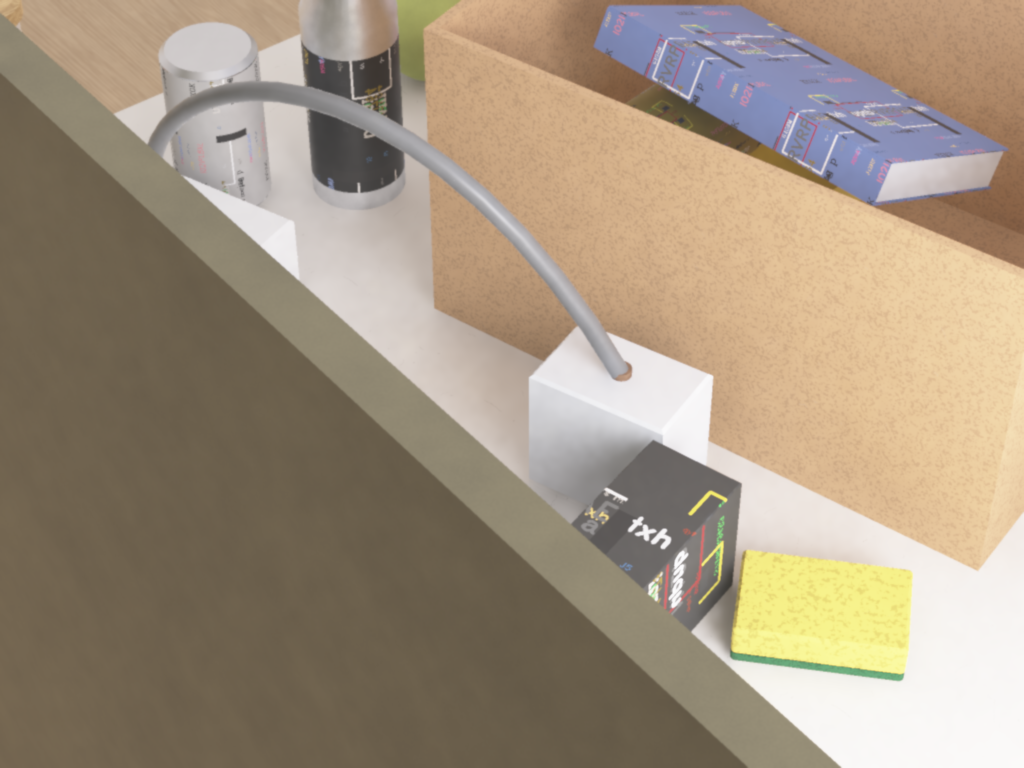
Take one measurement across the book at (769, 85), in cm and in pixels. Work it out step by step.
True size ≈ 24.2 cm
Endpoints: (620, 6), (967, 191)
Apparent size = √((967 - 620)² + (191 - 6)²) = 393 px
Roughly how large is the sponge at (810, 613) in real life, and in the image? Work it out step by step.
True size ≈ 9.6 cm
Endpoints: (736, 604), (909, 626)
Apparent size = √((909 - 736)² + (626 - 604)²) = 174 px
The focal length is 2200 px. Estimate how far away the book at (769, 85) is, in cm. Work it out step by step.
Distance from the camera = focal length × true size / apparent size = 2200 × 24.2 / 393 = 135.5 cm
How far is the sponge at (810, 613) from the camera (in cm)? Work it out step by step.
Distance from the camera = focal length × true size / apparent size = 2200 × 9.6 / 174 = 121.4 cm
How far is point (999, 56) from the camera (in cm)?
143.5
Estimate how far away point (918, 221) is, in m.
1.518
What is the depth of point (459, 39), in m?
1.300
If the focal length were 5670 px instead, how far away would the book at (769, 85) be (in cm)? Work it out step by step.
Distance from the camera = focal length × true size / apparent size = 5670 × 24.2 / 393 = 349.1 cm
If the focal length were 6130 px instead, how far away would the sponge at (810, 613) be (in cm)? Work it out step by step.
Distance from the camera = focal length × true size / apparent size = 6130 × 9.6 / 174 = 338.2 cm
